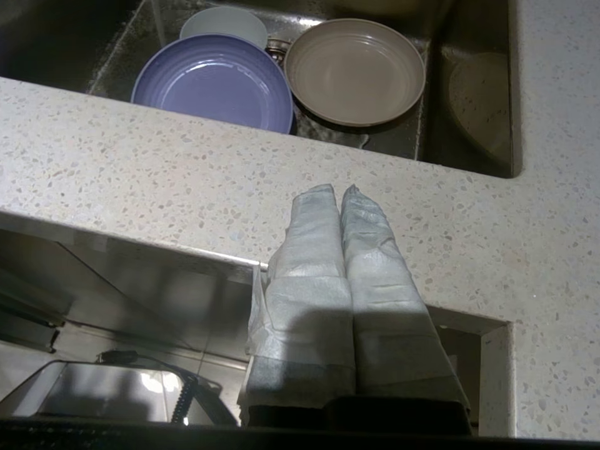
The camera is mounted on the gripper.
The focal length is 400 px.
Operator: Tell me if the counter located at <82, 162> is beyond 0.58 m from the camera. (Y/N)
Robot: N
Operator: Hey, which is nearer the camera, the lavender plate located at <214, 82> or the small white bowl located at <223, 23>?
Robot: the lavender plate
Operator: What's the as-the-crow-flies distance from the lavender plate located at <214, 82> to the counter located at <82, 162>, in metres?
Robot: 0.289 m
Operator: Check whether the distance from the camera to the beige plate located at <355, 69> exceeds 1 m. (Y/N)
Robot: N
Operator: is the spot at pixel <415, 149> closer than 0.4 m to the camera
(Y/N)
Robot: N
